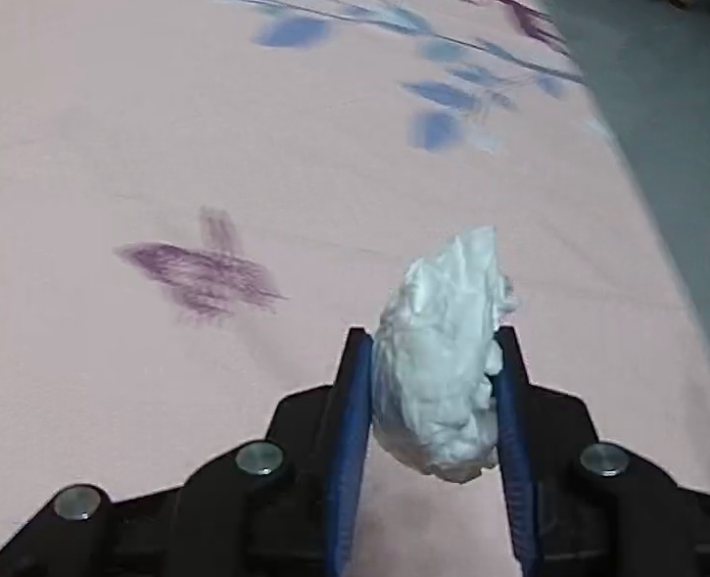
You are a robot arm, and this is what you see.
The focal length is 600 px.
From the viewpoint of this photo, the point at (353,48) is 13.9 in away.
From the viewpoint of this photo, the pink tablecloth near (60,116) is 10.1 in away.
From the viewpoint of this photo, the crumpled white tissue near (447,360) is 4.4 in away.
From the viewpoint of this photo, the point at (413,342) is 4.5 in away.
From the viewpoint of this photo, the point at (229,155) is 10.7 in away.
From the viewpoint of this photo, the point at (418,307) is 4.6 in away.
